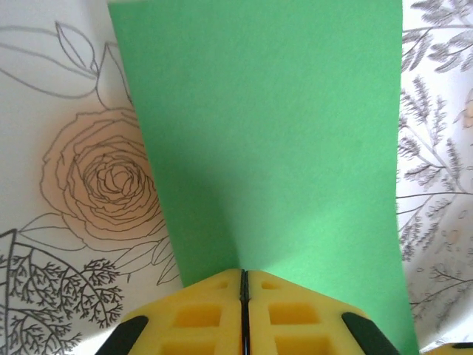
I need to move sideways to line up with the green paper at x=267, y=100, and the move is 0.006 m right.
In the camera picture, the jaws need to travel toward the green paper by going up.
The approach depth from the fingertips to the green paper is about 0.016 m.
